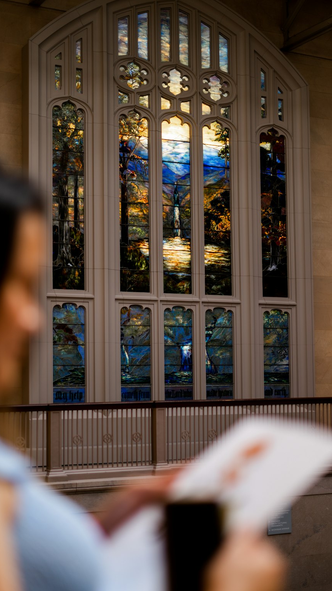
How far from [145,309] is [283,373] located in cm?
345

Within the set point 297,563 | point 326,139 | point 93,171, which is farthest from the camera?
point 326,139

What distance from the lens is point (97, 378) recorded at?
13.1 m

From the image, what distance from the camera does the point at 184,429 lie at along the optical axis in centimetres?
1126

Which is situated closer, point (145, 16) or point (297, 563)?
point (297, 563)

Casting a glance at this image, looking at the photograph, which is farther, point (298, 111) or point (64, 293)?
point (298, 111)

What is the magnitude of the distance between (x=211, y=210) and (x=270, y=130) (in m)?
2.42

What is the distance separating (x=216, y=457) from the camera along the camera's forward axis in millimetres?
1022

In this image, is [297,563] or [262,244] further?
[262,244]

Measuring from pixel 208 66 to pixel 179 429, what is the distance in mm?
7863

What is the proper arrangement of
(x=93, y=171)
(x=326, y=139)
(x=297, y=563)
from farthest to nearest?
(x=326, y=139)
(x=93, y=171)
(x=297, y=563)

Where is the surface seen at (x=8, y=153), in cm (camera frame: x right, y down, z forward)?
(-309, -278, 1331)

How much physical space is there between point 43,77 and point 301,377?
8212 mm

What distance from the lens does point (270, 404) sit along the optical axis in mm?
11089

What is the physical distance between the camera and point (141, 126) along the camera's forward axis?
14.1 meters

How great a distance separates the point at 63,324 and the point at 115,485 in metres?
4.16

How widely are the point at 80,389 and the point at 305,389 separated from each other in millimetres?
5023

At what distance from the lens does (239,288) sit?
14.5 meters

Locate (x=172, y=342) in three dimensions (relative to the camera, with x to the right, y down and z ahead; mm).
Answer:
(139, 968, 13992)

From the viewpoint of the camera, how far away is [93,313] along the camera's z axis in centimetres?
1321

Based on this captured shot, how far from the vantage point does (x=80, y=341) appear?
43.2 ft

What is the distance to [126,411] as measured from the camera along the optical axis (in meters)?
9.67

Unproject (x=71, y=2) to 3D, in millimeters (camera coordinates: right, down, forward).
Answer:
(-1915, -5926, 13838)
